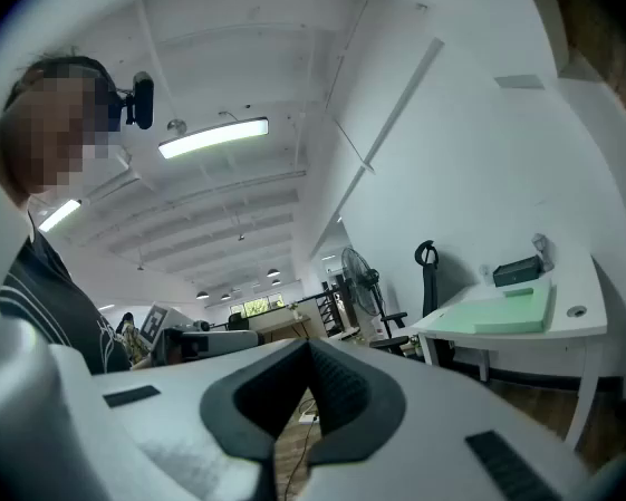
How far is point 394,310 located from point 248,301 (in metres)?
4.604

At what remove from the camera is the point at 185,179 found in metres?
2.470

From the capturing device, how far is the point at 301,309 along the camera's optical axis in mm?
2770

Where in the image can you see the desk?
[570, 324]

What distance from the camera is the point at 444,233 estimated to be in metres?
1.010

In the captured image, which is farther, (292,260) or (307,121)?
(292,260)

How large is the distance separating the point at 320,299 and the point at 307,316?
1112mm

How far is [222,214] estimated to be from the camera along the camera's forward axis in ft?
11.787

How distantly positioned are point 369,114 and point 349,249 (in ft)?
4.415

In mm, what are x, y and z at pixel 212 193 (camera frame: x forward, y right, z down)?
(2702, -1824, -1038)

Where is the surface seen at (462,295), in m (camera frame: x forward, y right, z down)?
(0.805, 0.904, 0.269)

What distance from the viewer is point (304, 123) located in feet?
7.092

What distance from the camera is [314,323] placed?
9.195 feet

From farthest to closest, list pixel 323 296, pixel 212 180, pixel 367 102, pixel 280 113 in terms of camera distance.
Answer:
pixel 323 296, pixel 212 180, pixel 280 113, pixel 367 102

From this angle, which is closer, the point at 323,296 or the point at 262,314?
the point at 262,314

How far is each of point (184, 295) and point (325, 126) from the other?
19.624 ft

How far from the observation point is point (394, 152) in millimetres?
1227

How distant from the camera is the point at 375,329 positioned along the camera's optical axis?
8.111ft
